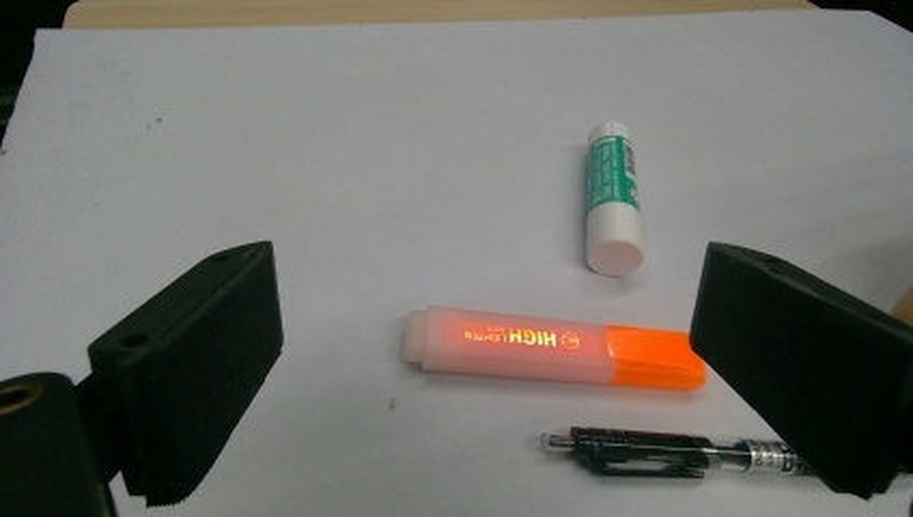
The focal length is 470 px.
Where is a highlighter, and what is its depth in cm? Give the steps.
Pixel: (461, 341)
Edge pixels: (552, 381), (558, 321)
Apparent size = √((558 - 552)² + (381 - 321)²) = 60 px
True size ≈ 2.4 cm
Distance = focal length · true size / apparent size = 470 · 2.4 / 60 = 18.8 cm
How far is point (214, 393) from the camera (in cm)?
7.2
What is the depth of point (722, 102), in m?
0.35
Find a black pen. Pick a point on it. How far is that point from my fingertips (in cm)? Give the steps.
Where the fingertips would meet: at (498, 267), depth ≈ 11.2 cm
Black pen: at (616, 451), depth ≈ 16.6 cm
Ahead = object depth - fingertip depth = 16.6 - 11.2 = 5.4 cm
Right of the fingertips ≈ 4.7 cm
Down from the fingertips ≈ 6.7 cm
Distance = √(ahead² + right² + down²) = √(5.4² + 4.7² + 6.7²) = 9.8 cm
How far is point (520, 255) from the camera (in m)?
0.23
